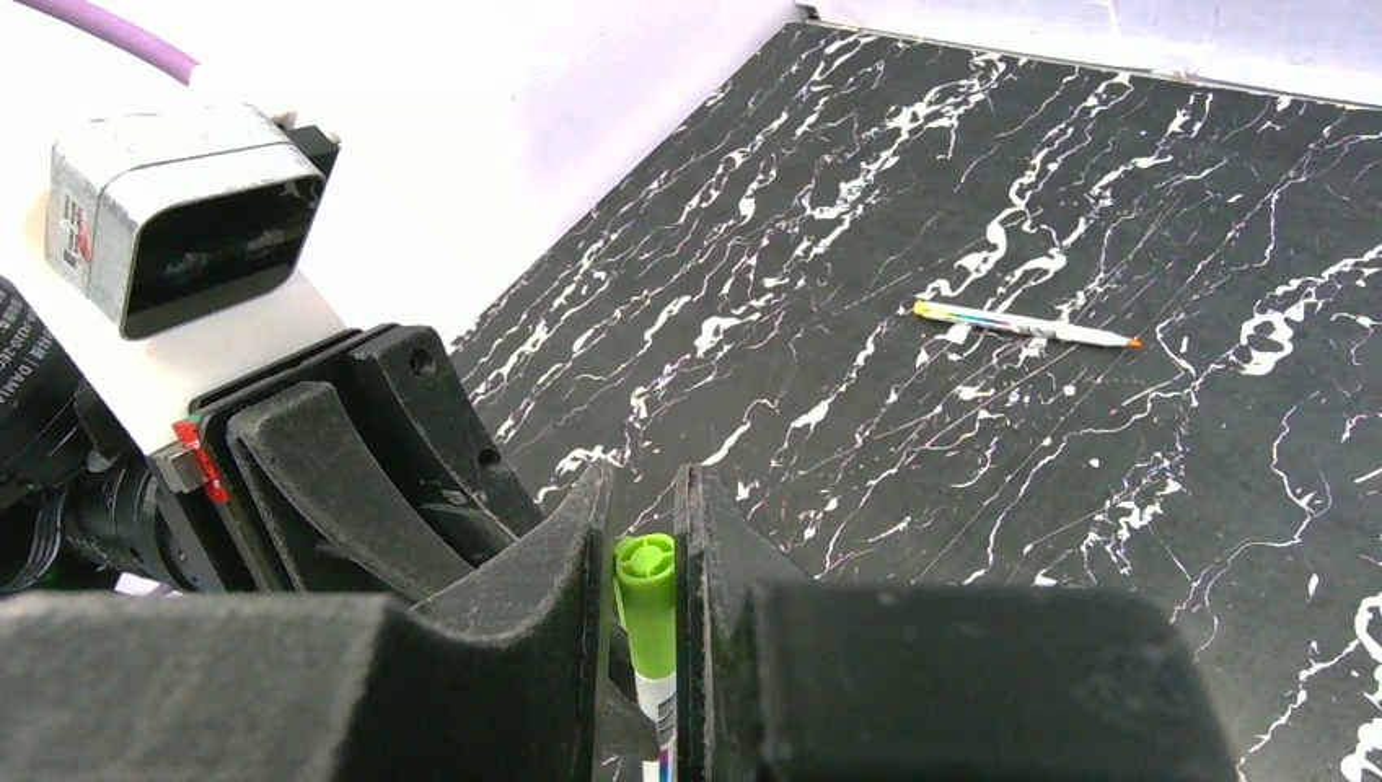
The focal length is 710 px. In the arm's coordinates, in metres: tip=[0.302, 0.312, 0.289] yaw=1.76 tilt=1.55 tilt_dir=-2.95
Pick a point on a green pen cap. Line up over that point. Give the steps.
Green pen cap: at (646, 561)
Going straight down, the gripper lands at: (912, 745)
Gap right in the picture ≈ 0.002 m
Gap up in the picture ≈ -0.021 m, ignoring height (the point only appears above the landing spot because of the viewpoint)
Picture right, in the arm's axes = (cos(yaw), sin(yaw)) = (cos(1.76), sin(1.76)) = (-0.188, 0.982)
Picture up, in the arm's axes = (-sin(yaw), cos(yaw)) = (-0.982, -0.188)
Move = gap right × picture right + gap up × picture up = 0.002 × (-0.188, 0.982) + (-0.021) × (-0.982, -0.188) = (0.020, 0.006) m
Target = tip + move = (0.302, 0.312) + (0.020, 0.006) = (0.322, 0.318) m
Length of the move = √(0.020² + 0.006²) = 0.021 m
Already lined up (within 0.02 m)? 0.021 ≥ 0.02, so no
